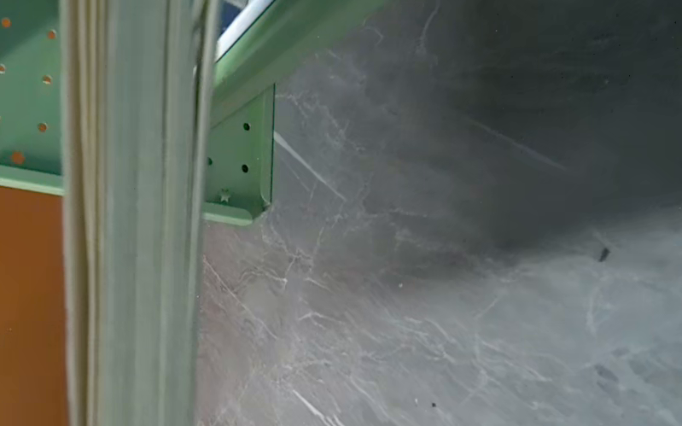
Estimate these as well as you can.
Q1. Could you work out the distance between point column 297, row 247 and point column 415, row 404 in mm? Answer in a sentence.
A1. Measured in 3D, the distance from point column 297, row 247 to point column 415, row 404 is 128 millimeters.

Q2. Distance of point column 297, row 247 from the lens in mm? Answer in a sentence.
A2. Point column 297, row 247 lies at roughly 387 millimeters from the camera.

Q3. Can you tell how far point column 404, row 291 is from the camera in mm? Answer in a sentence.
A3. Point column 404, row 291 has a depth from the camera of 311 millimeters.

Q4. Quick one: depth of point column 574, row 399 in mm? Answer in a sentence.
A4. The camera's distance to point column 574, row 399 comes out to 243 millimeters.

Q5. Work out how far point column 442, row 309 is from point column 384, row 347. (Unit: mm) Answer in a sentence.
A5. The distance from point column 442, row 309 to point column 384, row 347 is 40 millimeters.

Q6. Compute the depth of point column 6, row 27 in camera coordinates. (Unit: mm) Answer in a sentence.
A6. Point column 6, row 27 sits 330 millimeters from the camera.

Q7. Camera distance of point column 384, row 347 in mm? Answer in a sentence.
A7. Point column 384, row 347 is at a depth of 315 millimeters.

